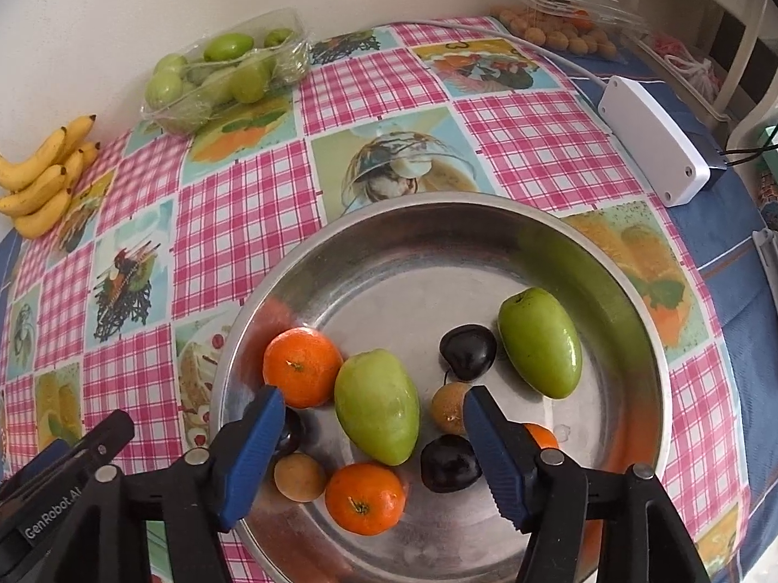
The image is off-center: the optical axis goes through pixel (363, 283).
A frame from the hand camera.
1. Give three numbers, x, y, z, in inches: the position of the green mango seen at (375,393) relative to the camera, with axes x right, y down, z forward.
[0.1, 1.5, 5.4]
